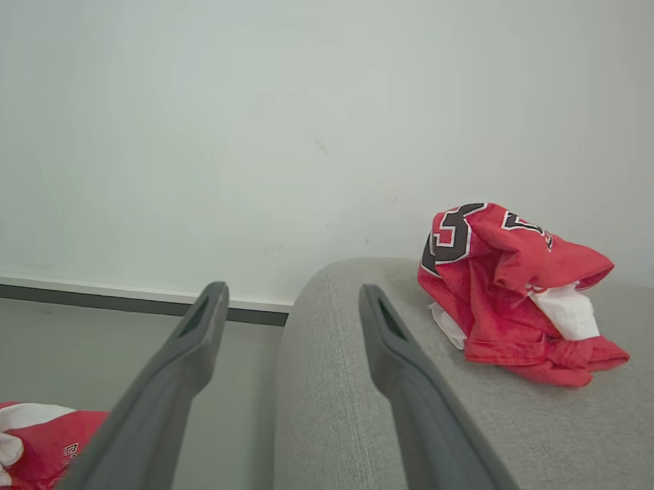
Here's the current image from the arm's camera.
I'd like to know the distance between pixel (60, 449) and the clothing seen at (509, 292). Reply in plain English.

The segment joining pixel (60, 449) and the clothing seen at (509, 292) has a length of 51.2 centimeters.

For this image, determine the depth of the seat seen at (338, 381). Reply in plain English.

The seat seen at (338, 381) appears at a camera distance of 29.0 centimeters.

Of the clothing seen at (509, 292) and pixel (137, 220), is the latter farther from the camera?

yes

